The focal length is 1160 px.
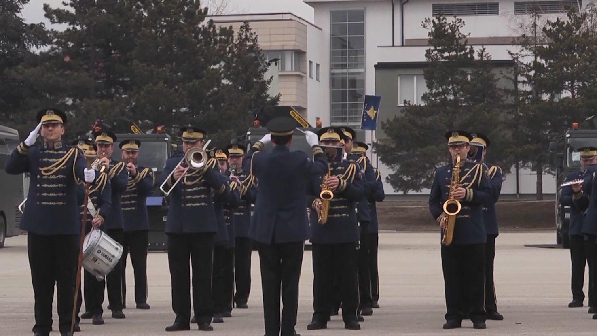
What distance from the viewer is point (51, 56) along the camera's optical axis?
47.1 meters

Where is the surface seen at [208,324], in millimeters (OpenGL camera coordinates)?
(-922, -1610, -11968)

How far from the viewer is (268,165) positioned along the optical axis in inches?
429

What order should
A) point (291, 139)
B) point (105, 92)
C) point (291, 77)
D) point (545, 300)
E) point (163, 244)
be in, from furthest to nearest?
point (291, 77) > point (105, 92) > point (163, 244) > point (545, 300) > point (291, 139)

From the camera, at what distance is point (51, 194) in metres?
11.1

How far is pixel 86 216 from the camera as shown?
1155 centimetres

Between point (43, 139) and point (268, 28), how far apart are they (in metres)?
57.2

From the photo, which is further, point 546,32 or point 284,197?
point 546,32

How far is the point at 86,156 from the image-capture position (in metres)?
13.1

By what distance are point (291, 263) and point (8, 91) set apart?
44.7m

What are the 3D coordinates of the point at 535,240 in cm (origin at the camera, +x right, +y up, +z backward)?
(709, -216, -3463)

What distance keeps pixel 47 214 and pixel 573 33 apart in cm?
3940

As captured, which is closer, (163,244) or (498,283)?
(498,283)

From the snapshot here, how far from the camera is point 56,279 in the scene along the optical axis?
36.9 ft

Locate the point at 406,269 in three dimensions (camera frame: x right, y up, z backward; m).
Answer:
(2.04, -1.92, -21.97)

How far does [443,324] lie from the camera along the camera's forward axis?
1230cm

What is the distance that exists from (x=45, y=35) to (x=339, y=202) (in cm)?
4072

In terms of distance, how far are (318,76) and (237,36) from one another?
13.5 metres

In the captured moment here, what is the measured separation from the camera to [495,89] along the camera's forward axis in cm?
4979

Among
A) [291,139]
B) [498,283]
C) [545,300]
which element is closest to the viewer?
[291,139]

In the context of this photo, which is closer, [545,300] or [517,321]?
[517,321]

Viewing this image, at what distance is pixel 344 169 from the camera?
40.3ft

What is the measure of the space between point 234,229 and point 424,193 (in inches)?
2034
